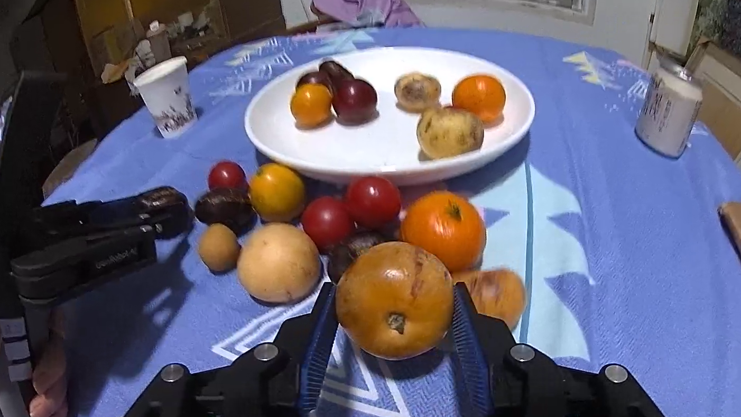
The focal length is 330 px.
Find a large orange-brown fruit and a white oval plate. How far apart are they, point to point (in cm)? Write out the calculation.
Large orange-brown fruit: at (395, 295), depth ≈ 10.5 cm
White oval plate: at (333, 152), depth ≈ 25.4 cm
Difference in the image plane ≈ 8.8 cm
Depth difference = 25.4 − 10.5 = 14.9 cm
Total distance = √(difference in the image plane² + depth difference²) = √(8.8² + 14.9²) = 17.3 cm
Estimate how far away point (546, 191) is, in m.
0.219
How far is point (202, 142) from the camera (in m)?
0.301
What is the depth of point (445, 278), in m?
0.112
